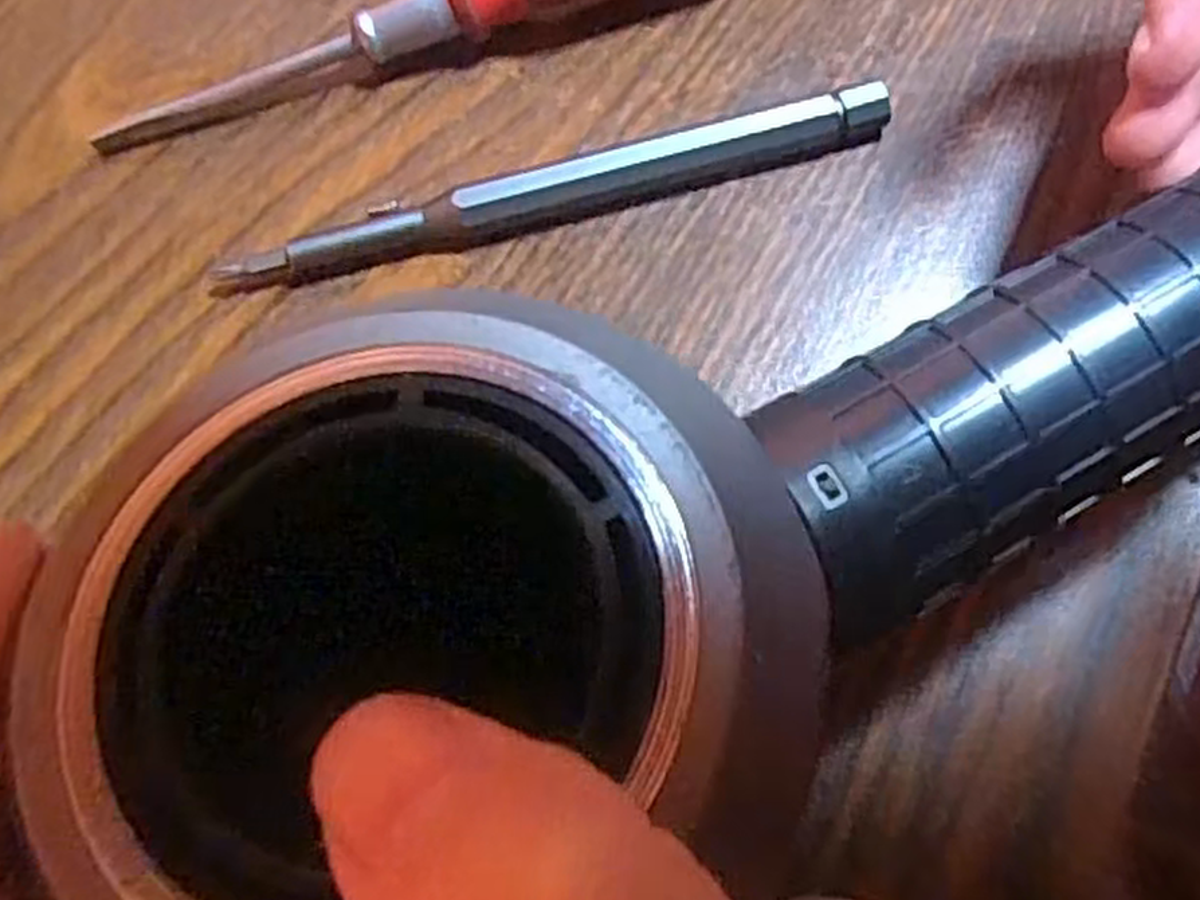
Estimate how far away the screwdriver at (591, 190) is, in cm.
21.8
